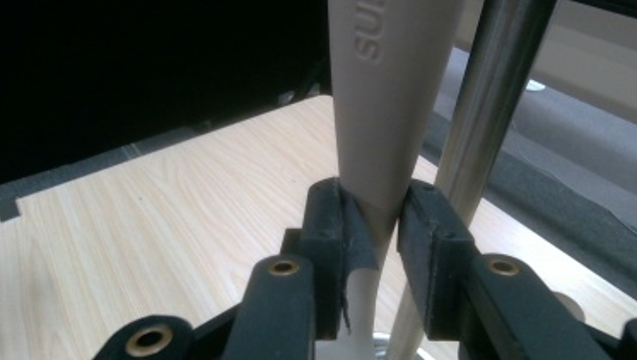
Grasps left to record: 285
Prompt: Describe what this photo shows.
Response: A dark two-jawed gripper is closed around a pale, tapered object held upright in the middle of the view. A shiny metal pole stands beside it, above a light wooden surface. Grey flooring and a very dark area can be seen in the background.

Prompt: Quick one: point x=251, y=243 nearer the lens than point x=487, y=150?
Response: nope

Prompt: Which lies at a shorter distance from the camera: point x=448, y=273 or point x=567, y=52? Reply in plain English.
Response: Closer: point x=448, y=273

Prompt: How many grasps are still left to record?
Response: There are 285 grasps left to record.

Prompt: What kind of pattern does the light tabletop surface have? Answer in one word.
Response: Woodgrain

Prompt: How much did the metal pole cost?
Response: The photo can't show what the metal pole cost.

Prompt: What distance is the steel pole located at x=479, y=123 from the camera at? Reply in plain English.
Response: 14.0 cm or so.

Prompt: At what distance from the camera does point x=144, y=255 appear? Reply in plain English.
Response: Depth: 45.8 cm.

